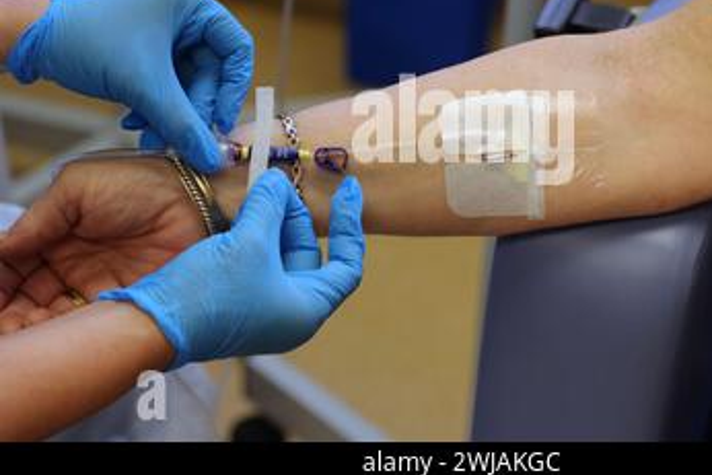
**Question:** From the viewpoint of this shot, is the blue nitrile glove near (256,278) under 700 millimetres away? (yes/no)
**Answer:** no

**Question:** From the viewpoint of this shot, is the spot at (540,50) under 500 millimetres away? (yes/no)
**Answer:** no

**Question:** From the viewpoint of this shot, is the spot at (322,247) under 2000 millimetres away? (yes/no)
**Answer:** yes

**Question:** From the viewpoint of this shot, is the spot at (710,77) under 750 millimetres away? (yes/no)
**Answer:** no

**Question:** From the viewpoint of this shot, is the spot at (673,336) under 2000 millimetres away? (yes/no)
**Answer:** yes

